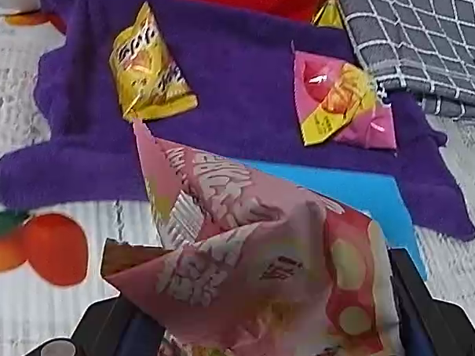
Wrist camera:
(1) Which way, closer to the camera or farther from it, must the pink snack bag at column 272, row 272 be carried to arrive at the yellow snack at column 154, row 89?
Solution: Farther.
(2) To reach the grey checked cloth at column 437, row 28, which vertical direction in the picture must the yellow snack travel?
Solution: Up.
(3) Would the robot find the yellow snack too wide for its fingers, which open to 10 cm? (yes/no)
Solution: No.
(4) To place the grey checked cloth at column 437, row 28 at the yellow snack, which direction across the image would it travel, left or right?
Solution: Left.
